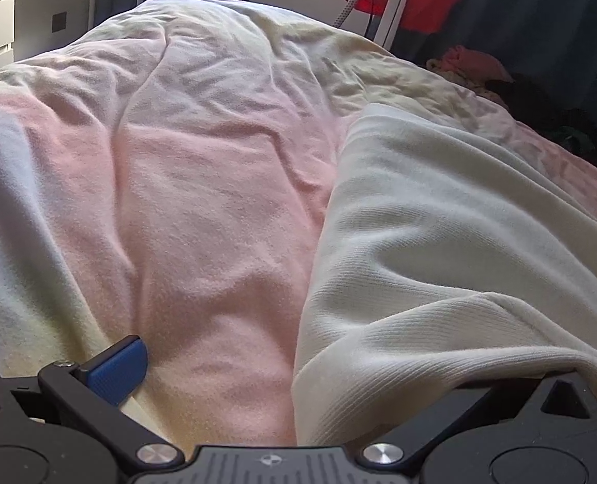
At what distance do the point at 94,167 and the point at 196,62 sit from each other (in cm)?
18.3

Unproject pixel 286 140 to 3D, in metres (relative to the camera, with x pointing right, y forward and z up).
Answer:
(-0.009, 0.300, 0.081)

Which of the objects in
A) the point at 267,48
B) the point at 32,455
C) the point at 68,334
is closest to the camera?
the point at 32,455

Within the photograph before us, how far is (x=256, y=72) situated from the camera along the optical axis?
1.200ft

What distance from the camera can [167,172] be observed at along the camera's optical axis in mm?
225

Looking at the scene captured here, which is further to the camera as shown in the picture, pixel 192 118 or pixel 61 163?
pixel 192 118

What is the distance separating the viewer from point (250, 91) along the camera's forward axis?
1.085 ft

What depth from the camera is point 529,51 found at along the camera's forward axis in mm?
1321

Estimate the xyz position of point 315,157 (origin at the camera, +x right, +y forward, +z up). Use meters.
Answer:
(0.014, 0.303, 0.067)

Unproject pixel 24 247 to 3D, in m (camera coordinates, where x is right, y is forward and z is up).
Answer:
(-0.125, 0.144, -0.002)

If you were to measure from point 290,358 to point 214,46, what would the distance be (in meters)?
0.34

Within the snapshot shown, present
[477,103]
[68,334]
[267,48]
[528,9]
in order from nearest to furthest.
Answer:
[68,334] < [267,48] < [477,103] < [528,9]

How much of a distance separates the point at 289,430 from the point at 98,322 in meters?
0.09

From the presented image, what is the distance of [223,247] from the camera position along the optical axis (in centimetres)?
19.8

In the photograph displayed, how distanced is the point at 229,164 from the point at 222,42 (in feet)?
0.73

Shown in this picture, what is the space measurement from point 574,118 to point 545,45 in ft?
1.28

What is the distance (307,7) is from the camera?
1538 millimetres

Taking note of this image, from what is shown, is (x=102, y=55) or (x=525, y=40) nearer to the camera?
(x=102, y=55)

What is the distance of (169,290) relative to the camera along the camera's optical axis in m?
0.17

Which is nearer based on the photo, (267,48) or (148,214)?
(148,214)

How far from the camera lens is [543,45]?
4.183 feet

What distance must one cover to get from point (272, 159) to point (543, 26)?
1.69 meters

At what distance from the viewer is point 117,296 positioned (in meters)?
0.16
